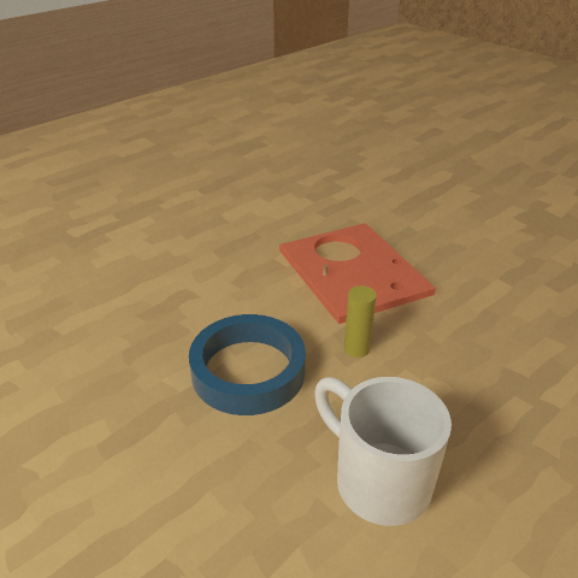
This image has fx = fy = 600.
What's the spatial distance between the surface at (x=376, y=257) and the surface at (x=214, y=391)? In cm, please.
26
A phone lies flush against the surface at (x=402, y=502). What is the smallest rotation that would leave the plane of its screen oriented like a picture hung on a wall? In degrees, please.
1
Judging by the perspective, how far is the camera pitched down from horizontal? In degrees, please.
37
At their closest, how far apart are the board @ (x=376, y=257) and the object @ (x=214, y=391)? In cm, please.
6
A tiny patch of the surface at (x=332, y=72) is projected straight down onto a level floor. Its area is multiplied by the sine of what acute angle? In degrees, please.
90
